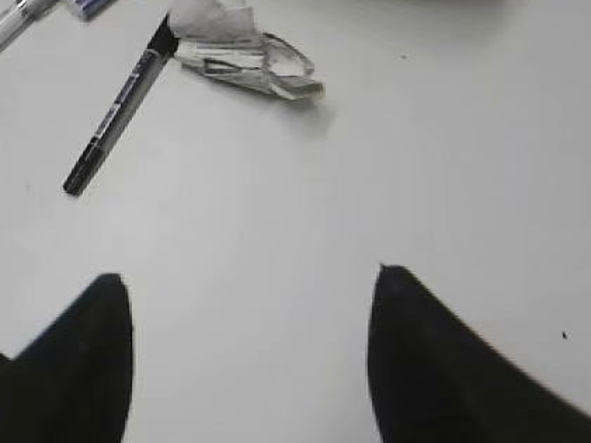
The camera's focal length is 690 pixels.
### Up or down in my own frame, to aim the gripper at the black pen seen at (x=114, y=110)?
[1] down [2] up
1

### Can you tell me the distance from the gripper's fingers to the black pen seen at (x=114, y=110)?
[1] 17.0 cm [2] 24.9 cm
2

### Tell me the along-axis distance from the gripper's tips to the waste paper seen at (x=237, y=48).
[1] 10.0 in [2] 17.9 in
1

